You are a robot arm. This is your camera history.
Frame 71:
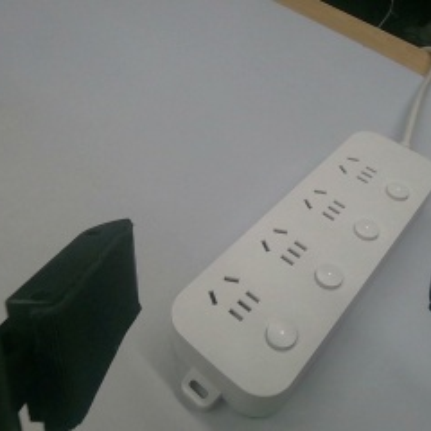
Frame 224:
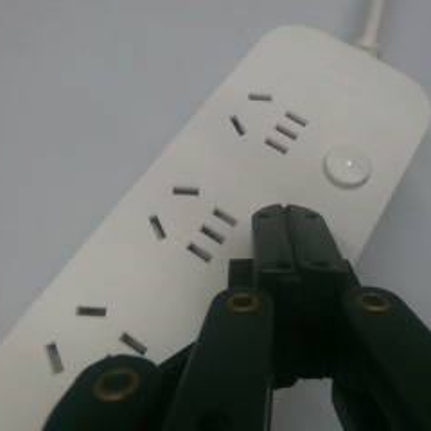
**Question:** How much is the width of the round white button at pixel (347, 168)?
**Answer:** about 0.5 in

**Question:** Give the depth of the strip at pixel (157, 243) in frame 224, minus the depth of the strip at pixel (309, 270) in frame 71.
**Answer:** -3.7 in

